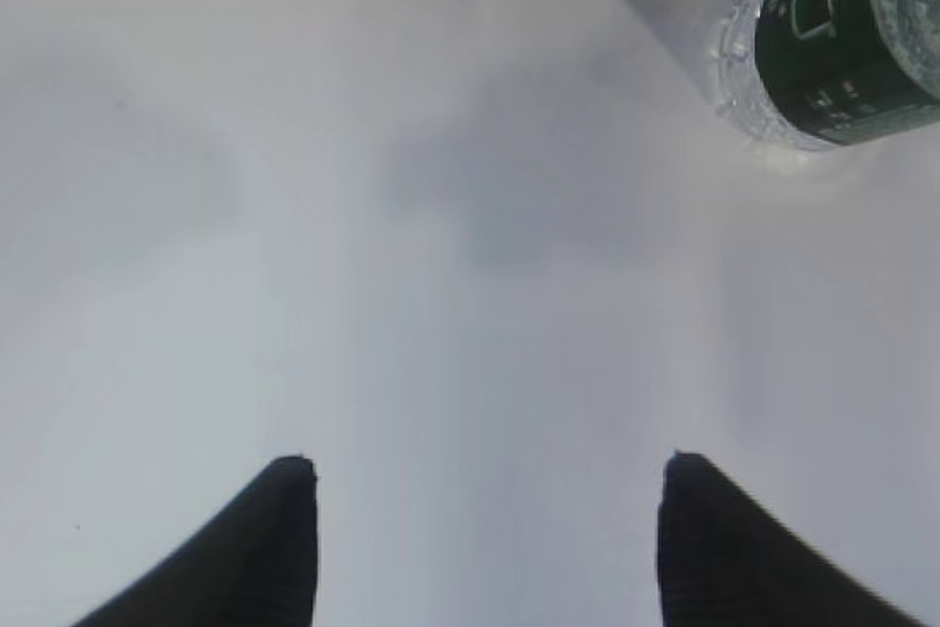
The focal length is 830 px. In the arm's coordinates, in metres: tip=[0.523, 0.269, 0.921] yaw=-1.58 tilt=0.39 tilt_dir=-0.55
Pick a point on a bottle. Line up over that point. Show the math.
Bottle: at (884, 34)
Going straight down, the gripper lands at: (393, 384)
Offset right in the picture ≈ 0.101 m
Offset up in the picture ≈ 0.088 m
Picture right, in the arm's axes = (cos(yaw), sin(yaw)) = (cos(-1.58), sin(-1.58)) = (-0.009, -1.000)
Picture up, in the arm's axes = (-sin(yaw), cos(yaw)) = (1.000, -0.009)
Move = offset right · picture right + offset up · picture up = 0.101 · (-0.009, -1.000) + 0.088 · (1.000, -0.009) = (0.087, -0.102) m
Goal = tip + move = (0.523, 0.269) + (0.087, -0.102) = (0.610, 0.167) m
Distance to move = √(0.087² + (-0.102)²) = 0.134 m
Lined up to begin with (within 0.02 m)? 0.134 ≥ 0.02, so no
